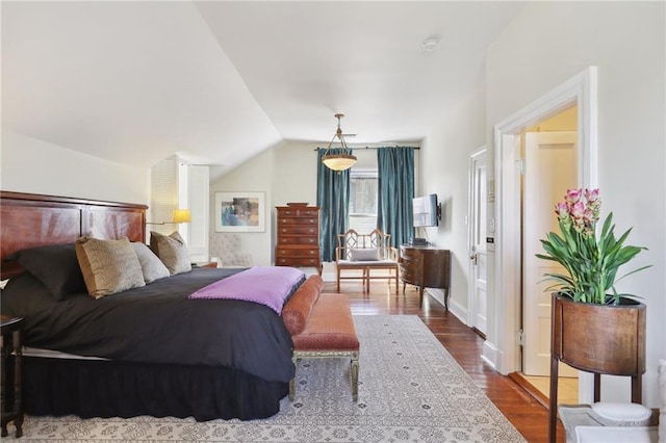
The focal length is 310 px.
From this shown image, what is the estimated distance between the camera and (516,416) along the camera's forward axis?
2.10 metres

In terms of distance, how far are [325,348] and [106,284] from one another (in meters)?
1.61

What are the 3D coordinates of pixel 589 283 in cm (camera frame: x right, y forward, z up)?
(112, 136, -27)

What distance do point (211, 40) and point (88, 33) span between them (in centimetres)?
92

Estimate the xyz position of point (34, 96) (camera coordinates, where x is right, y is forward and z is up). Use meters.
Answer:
(-2.12, 2.22, 0.89)

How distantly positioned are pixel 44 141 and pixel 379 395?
3414mm

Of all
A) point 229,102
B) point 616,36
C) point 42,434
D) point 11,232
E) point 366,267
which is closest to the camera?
point 616,36

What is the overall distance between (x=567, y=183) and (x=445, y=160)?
243cm

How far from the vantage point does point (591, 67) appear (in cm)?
173

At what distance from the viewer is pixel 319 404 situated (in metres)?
2.22

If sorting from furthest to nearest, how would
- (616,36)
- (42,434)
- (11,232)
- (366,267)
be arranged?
(366,267) → (11,232) → (42,434) → (616,36)

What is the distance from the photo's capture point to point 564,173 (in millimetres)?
2607

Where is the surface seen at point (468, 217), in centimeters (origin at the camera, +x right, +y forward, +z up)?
(174, 399, 5)

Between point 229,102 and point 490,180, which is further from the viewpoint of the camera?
point 229,102

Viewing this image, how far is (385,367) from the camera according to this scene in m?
2.76

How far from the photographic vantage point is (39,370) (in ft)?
6.77

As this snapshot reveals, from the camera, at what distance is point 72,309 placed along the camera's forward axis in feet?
6.76

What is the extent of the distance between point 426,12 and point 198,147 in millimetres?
3622

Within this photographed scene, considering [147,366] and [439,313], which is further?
[439,313]

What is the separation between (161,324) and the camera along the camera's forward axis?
1993 millimetres

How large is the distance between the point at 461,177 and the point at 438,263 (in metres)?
1.32

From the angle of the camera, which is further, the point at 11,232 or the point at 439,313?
the point at 439,313

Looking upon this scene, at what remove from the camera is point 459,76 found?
11.2ft
